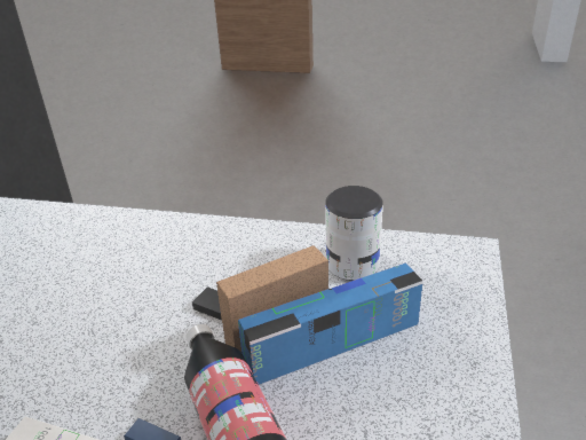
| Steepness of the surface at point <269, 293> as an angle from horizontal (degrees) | 90 |
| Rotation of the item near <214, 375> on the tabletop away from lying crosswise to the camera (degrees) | 65 |
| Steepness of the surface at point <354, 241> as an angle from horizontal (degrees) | 90 |
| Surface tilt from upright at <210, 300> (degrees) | 90 |
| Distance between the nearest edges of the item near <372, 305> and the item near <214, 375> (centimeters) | 0.5 |
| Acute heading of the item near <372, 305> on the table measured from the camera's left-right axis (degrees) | 24 |
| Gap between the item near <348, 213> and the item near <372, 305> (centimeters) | 6.4 |
